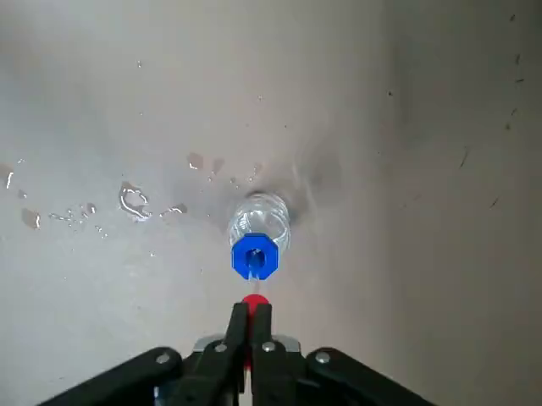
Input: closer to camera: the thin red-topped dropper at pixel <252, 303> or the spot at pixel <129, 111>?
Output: thin red-topped dropper at pixel <252, 303>
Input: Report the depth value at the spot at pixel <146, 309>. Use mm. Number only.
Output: 375
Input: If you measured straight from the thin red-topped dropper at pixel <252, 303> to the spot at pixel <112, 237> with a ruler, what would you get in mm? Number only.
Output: 266
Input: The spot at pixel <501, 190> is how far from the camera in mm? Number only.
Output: 327
